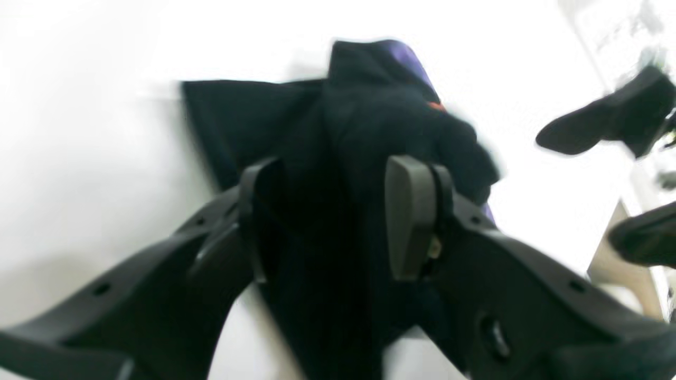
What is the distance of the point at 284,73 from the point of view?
213 mm

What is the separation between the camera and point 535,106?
0.374 m

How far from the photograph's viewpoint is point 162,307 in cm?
6.2

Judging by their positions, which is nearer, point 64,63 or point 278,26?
point 64,63

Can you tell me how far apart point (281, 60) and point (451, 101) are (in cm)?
17.8

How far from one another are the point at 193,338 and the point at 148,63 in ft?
0.564

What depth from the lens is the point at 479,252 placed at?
0.244ft

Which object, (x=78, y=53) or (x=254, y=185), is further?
(x=78, y=53)

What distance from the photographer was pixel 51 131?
0.468 feet

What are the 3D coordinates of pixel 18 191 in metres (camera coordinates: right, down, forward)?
(-0.153, -0.001, 0.132)

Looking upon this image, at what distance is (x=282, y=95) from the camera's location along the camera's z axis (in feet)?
0.560

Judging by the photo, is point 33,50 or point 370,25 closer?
point 33,50

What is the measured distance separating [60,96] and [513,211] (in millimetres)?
368

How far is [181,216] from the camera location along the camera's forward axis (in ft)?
0.527

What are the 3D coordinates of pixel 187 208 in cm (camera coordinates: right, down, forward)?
(-8.9, 0.9, 16.3)

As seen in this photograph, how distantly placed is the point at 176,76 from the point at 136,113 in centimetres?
3.4

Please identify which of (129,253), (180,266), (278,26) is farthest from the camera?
(278,26)

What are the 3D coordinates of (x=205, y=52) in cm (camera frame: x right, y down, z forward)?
(-9.2, -9.3, 18.9)

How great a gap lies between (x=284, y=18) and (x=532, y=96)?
0.332 metres

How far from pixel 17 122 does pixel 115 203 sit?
0.059m

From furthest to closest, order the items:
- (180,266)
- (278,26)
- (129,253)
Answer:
(278,26) → (129,253) → (180,266)

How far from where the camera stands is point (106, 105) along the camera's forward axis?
0.156m

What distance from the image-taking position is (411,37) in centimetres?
29.2
